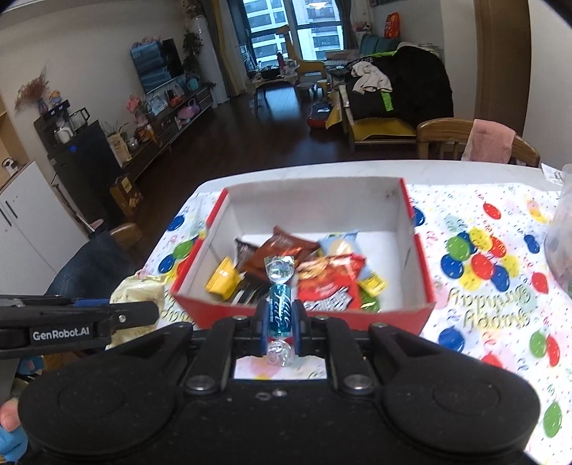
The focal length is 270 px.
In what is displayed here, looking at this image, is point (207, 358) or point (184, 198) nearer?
point (207, 358)

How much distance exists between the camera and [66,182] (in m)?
1.724

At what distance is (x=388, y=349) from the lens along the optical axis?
0.235 ft

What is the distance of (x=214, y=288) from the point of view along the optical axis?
362mm

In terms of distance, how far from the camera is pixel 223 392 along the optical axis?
2.11 inches

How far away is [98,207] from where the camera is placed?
1917mm

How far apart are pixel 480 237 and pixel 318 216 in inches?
11.44

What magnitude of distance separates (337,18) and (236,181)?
4631mm

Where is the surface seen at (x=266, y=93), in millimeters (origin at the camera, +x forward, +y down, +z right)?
(3956, -2529, -239)

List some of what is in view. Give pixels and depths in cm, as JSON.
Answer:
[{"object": "teal wrapped candy", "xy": [280, 308], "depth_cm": 14.1}]

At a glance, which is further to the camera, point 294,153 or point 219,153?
point 219,153

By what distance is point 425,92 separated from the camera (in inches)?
56.04

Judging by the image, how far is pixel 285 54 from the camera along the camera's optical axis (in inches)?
149.51

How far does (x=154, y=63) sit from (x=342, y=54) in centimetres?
280.1

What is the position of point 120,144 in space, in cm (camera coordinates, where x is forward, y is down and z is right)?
(209.7, -95.6, -153.6)

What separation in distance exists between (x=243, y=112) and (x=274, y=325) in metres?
3.858

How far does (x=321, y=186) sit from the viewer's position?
389 millimetres
